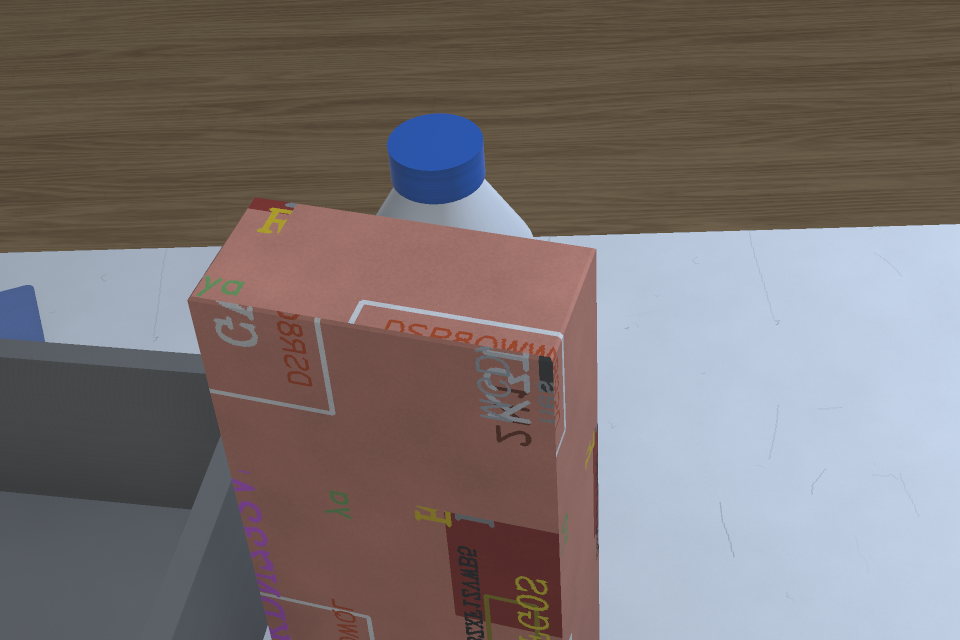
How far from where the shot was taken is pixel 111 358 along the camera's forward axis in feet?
1.721

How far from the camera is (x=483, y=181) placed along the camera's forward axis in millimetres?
495

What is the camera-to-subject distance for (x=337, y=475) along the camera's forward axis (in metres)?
0.412

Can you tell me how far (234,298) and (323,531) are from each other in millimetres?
83

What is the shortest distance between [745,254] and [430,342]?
320 millimetres

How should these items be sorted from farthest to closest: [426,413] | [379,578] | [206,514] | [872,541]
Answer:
[872,541]
[206,514]
[379,578]
[426,413]

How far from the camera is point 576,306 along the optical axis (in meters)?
0.375

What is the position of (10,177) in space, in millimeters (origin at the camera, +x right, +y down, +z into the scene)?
(-567, -172, 1875)

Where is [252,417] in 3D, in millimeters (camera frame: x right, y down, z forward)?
(-59, 25, 406)

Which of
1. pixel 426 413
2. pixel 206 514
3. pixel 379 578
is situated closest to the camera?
pixel 426 413

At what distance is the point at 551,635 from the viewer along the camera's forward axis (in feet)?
1.417

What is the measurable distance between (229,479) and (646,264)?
0.795 ft

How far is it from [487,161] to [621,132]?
168 millimetres

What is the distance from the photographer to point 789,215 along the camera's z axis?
1739 millimetres

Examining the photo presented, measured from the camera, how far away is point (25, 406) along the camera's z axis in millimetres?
544

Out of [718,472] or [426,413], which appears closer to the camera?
[426,413]

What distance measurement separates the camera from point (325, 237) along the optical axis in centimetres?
39.6

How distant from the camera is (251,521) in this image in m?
0.438

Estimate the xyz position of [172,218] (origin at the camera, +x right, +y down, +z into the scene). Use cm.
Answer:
(-35.6, -11.7, 179.8)

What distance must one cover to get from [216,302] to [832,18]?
5.819 feet

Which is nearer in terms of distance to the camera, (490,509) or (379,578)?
(490,509)

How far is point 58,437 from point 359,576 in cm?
16.4

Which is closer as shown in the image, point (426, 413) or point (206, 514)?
point (426, 413)
